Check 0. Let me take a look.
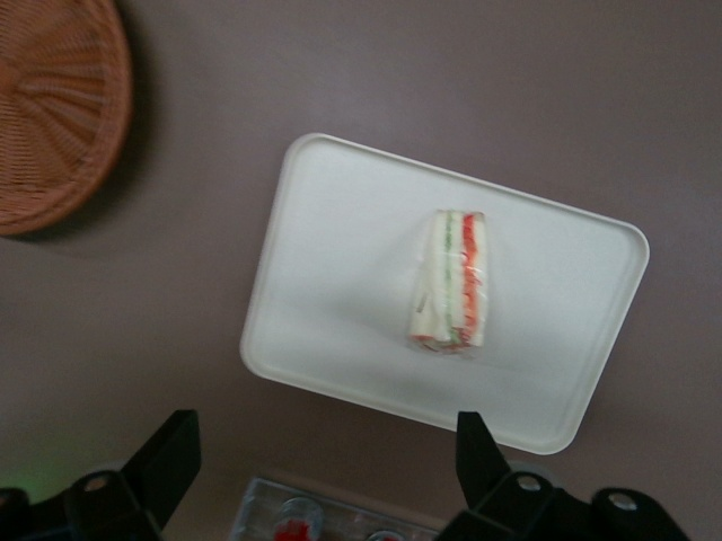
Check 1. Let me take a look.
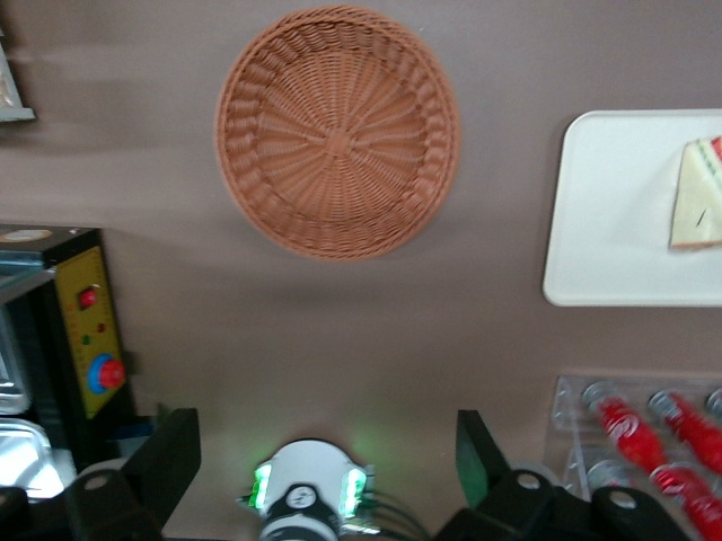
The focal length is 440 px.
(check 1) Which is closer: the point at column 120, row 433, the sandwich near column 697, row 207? the sandwich near column 697, row 207
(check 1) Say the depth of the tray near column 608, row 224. approx. 60.1 cm
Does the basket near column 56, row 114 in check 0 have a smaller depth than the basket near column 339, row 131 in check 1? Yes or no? yes
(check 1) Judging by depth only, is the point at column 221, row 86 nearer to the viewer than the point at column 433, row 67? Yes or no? no
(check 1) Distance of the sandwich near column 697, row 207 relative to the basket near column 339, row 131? approx. 49.1 cm
